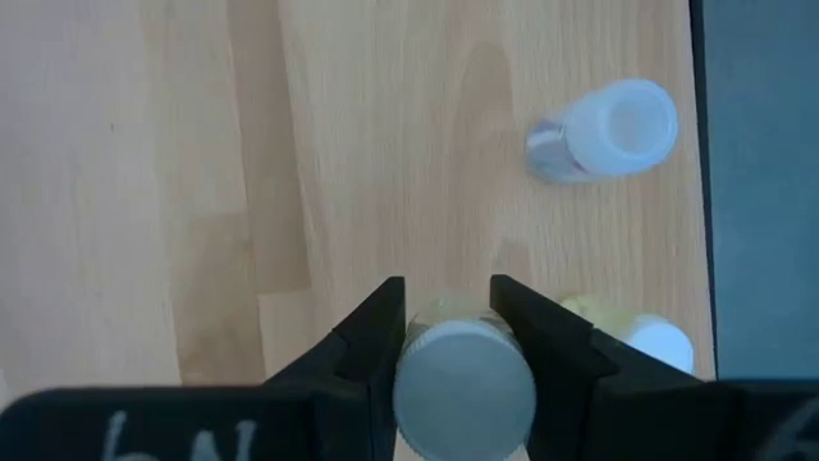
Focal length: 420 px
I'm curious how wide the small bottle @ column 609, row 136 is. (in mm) 30 mm
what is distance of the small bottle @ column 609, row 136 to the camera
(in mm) 143 mm
